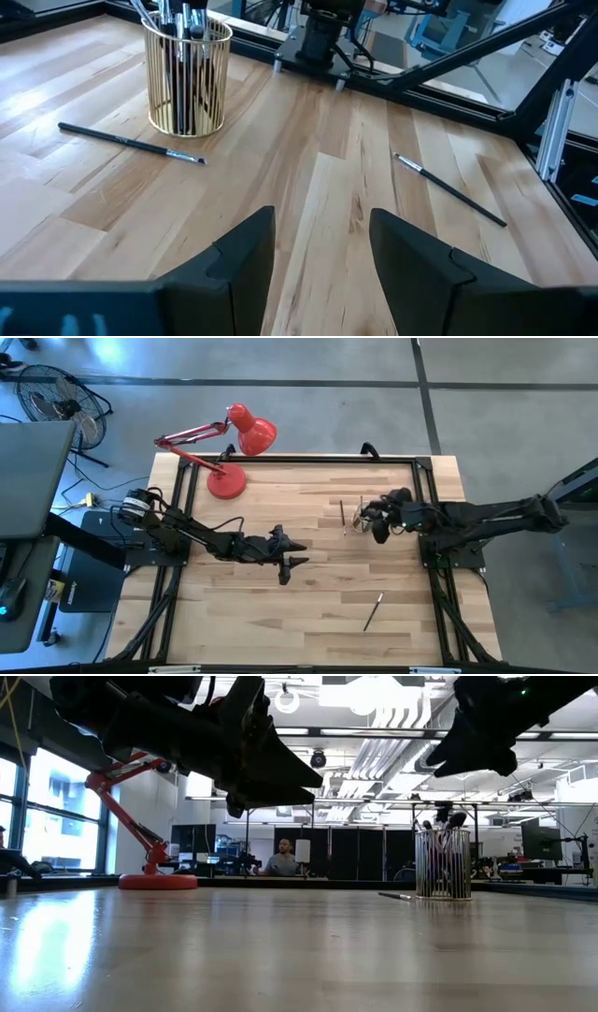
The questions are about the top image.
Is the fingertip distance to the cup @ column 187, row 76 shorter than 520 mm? yes
